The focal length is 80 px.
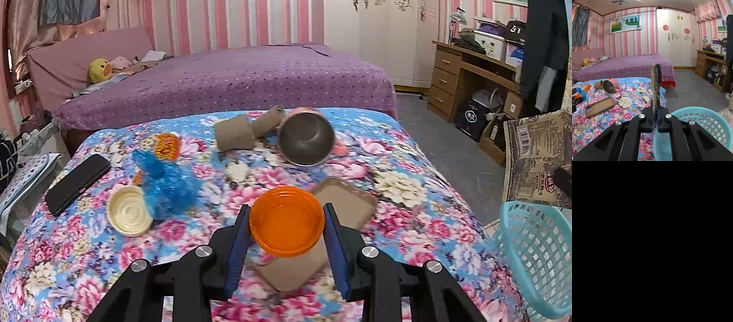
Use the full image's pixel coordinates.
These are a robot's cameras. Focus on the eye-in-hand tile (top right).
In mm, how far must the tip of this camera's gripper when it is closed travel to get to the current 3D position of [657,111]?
40

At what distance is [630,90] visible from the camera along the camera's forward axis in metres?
0.373

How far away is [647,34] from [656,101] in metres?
3.031

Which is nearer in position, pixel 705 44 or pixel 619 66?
pixel 619 66

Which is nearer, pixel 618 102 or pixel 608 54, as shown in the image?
pixel 618 102

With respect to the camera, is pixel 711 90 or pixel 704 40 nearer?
pixel 711 90

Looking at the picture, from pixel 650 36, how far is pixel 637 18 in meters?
0.936

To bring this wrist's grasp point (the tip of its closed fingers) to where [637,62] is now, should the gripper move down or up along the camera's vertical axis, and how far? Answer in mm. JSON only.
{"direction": "up", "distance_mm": 303}

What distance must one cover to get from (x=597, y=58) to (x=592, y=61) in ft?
1.616

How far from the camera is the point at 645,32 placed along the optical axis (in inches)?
98.37

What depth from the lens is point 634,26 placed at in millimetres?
2346

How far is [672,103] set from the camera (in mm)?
985

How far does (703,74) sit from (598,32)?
3.999m

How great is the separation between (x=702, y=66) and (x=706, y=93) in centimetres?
89.2

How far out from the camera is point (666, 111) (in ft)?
0.299

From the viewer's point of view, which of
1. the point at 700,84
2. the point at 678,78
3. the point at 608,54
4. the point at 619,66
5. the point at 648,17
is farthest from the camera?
the point at 608,54

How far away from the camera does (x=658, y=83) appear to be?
101mm

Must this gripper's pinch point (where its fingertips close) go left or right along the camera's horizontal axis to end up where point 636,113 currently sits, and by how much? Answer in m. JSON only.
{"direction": "left", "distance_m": 0.060}

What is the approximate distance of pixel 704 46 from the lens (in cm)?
183.3

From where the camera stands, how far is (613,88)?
38.2cm

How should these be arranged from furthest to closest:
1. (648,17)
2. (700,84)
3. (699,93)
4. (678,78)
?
1. (648,17)
2. (678,78)
3. (700,84)
4. (699,93)

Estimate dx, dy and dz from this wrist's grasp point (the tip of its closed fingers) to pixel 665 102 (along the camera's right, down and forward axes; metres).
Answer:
(0.071, 0.091, 0.296)

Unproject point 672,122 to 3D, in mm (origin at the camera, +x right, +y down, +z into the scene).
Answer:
(20, 42, 66)

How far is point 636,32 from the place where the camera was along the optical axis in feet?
8.066

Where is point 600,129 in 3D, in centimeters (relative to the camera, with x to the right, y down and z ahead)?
(-16.4, 15.4, 16.0)

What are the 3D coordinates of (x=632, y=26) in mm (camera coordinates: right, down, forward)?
(-759, -2064, 2340)

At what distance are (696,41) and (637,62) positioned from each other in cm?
236.7
